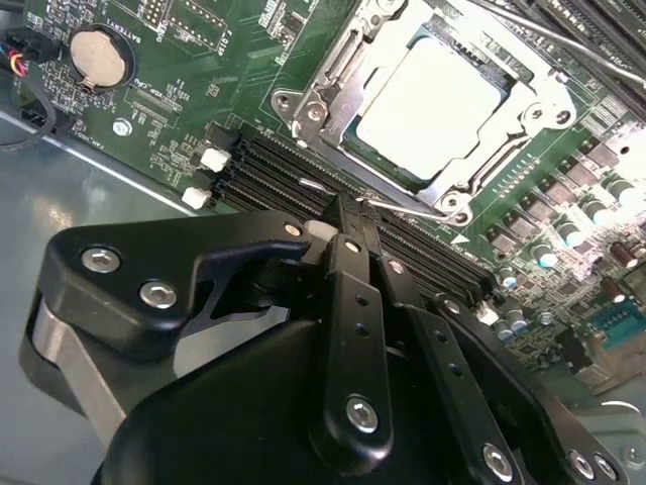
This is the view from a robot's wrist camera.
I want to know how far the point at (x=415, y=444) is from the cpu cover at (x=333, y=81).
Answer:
About 4.8 inches apart.
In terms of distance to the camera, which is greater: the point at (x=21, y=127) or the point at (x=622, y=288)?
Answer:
The point at (x=622, y=288).
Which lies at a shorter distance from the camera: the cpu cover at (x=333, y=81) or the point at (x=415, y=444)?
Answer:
That's the point at (x=415, y=444).
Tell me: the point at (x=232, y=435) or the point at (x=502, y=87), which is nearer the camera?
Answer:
The point at (x=232, y=435) is nearer.
